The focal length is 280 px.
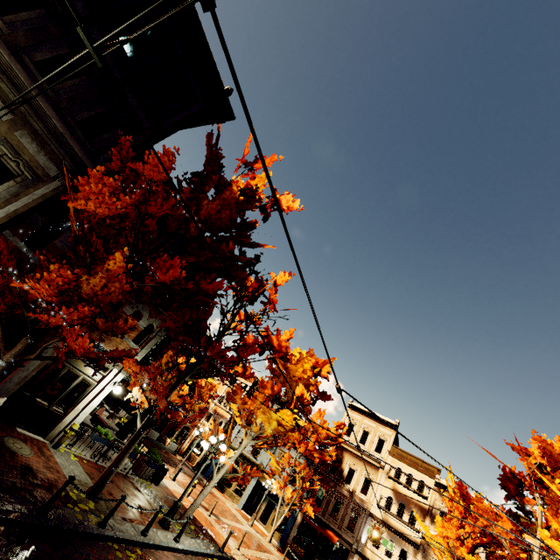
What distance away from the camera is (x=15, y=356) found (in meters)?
6.07

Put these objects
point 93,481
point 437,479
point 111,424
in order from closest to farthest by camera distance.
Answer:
point 93,481
point 111,424
point 437,479

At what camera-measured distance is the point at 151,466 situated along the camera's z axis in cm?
1395

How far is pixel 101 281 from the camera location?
20.8 feet

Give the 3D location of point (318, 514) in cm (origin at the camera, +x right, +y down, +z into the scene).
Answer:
(343, 2111, 2525)

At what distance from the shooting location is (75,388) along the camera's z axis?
11789mm

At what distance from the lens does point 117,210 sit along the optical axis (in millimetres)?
6141

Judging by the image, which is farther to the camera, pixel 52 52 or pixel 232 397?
pixel 232 397

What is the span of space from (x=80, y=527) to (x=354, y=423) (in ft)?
91.1

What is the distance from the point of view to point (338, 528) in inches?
956

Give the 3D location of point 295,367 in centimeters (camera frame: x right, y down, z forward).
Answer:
(77, 438, 1409)

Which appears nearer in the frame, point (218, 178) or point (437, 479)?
point (218, 178)

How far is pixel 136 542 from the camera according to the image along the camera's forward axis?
854 centimetres

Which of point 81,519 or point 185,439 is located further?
point 185,439

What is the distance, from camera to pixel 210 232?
311 inches

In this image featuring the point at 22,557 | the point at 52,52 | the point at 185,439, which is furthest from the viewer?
the point at 185,439

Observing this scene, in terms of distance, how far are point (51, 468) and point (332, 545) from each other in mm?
24931

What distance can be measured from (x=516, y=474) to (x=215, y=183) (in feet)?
55.1

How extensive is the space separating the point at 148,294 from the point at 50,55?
26.1ft

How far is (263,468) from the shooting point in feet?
95.2

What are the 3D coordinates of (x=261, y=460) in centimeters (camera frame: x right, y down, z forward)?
(-201, 1929, 2989)

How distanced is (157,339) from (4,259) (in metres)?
8.47

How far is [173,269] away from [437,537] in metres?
27.2
